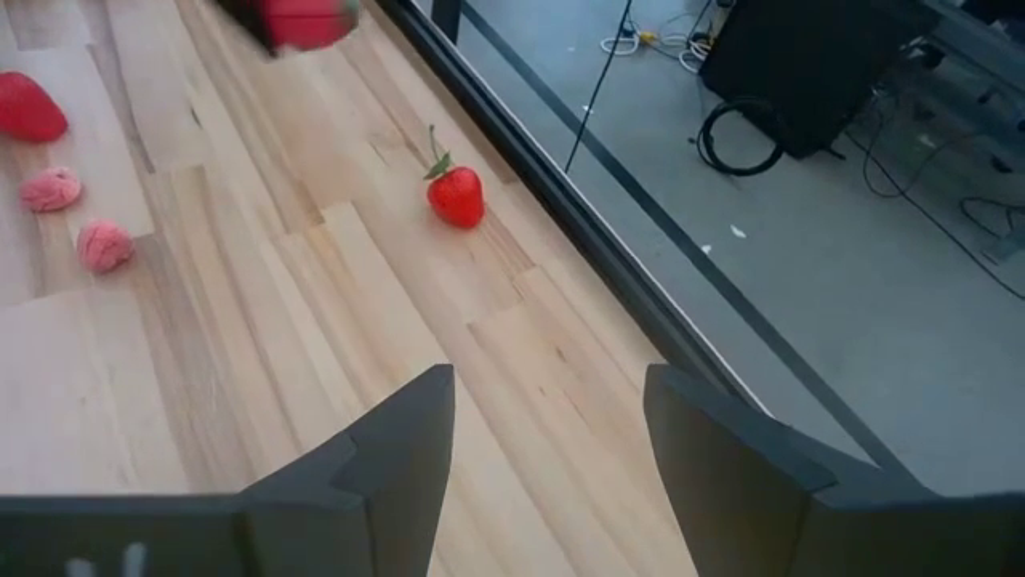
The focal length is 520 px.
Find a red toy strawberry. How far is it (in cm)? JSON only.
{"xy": [454, 191], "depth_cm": 35.7}
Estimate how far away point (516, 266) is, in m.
0.369
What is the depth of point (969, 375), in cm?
163.2
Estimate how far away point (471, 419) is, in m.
0.298
